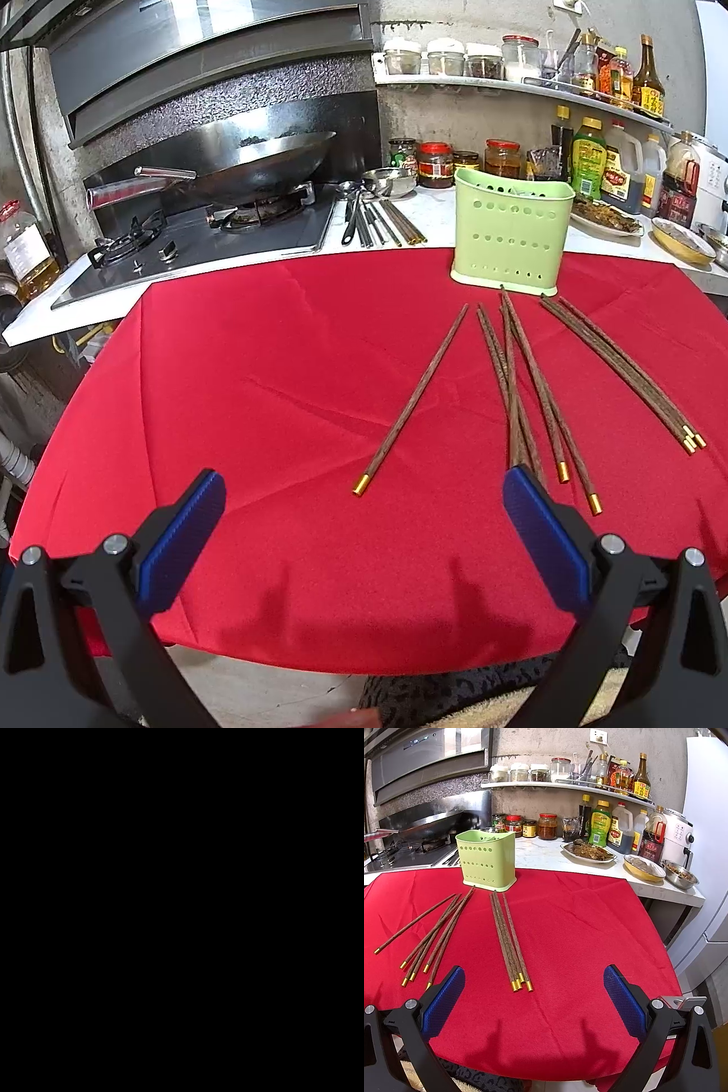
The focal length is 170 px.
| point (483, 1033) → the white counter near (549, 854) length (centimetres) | 61.6 |
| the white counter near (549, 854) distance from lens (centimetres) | 64.9 |
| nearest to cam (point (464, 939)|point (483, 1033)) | point (483, 1033) |
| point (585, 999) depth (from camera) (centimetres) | 22.2 |
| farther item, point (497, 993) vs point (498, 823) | point (498, 823) |
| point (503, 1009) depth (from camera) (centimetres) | 20.2 |
